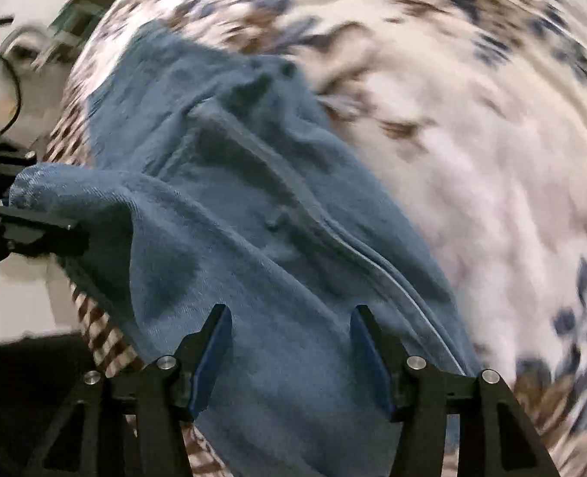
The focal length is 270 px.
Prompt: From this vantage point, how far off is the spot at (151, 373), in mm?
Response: around 67 mm

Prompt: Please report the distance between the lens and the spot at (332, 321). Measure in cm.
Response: around 12.6 cm

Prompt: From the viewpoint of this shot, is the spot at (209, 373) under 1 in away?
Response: no

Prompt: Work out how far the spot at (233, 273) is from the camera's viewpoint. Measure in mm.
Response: around 139 mm

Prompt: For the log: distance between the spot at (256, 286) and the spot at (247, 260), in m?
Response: around 0.014 m

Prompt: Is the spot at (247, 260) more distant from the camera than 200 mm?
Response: no

